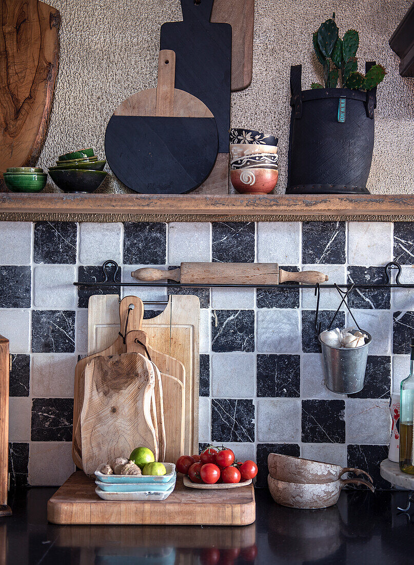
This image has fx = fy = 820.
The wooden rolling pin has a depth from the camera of 1.9 m.
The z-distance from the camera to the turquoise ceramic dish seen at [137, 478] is 1.7 m.
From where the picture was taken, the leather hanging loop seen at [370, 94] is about 1.8 m away.
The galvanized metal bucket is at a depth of 1.8 m.
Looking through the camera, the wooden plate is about 1.7 m away.
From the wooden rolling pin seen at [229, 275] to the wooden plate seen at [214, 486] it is 0.5 m.
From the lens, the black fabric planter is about 1.8 m away.
